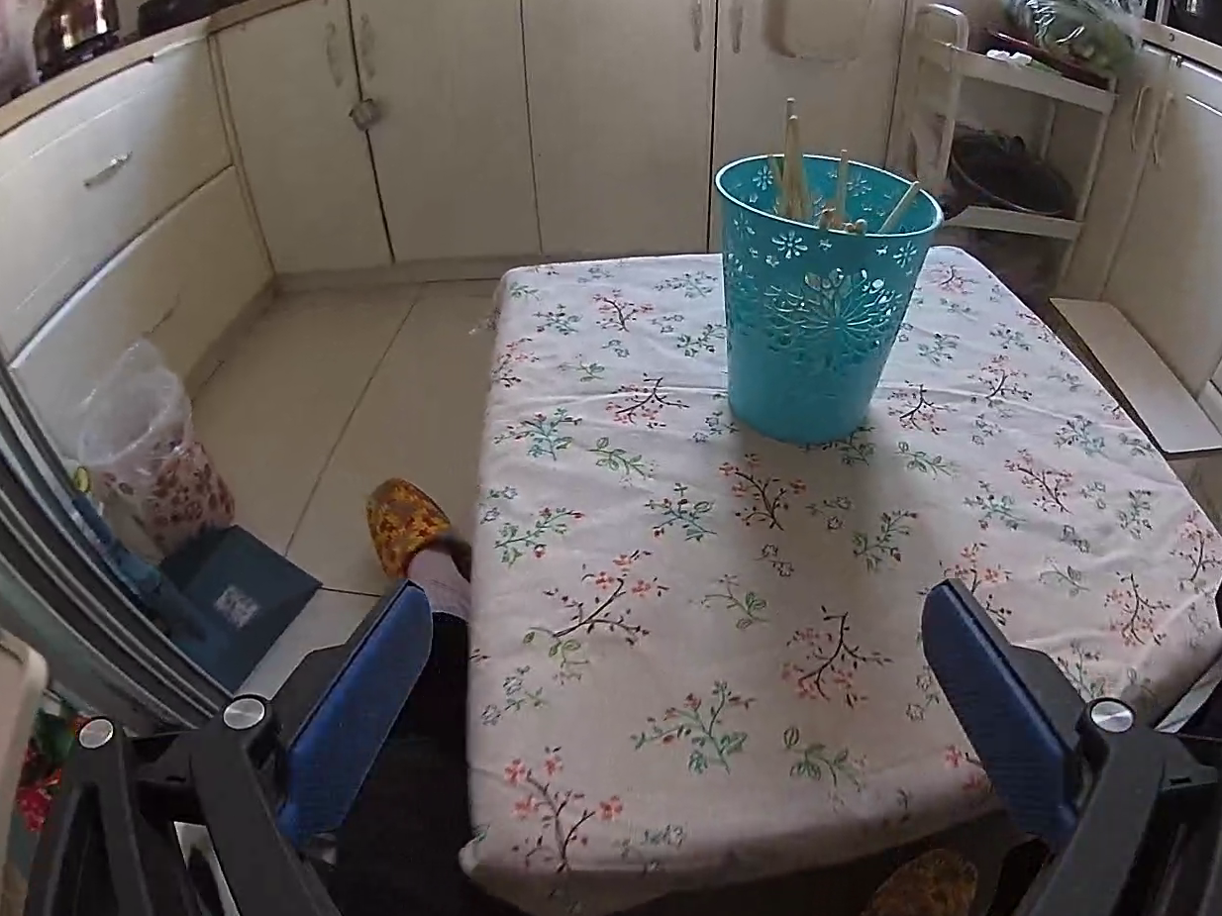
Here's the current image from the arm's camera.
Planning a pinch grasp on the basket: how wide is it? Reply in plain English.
In reality, the basket is 11.3 centimetres wide.
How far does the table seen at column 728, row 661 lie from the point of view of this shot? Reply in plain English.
The range from the camera to the table is 27.9 centimetres.
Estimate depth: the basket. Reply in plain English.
In this image, the depth of the basket is roughly 32.9 centimetres.
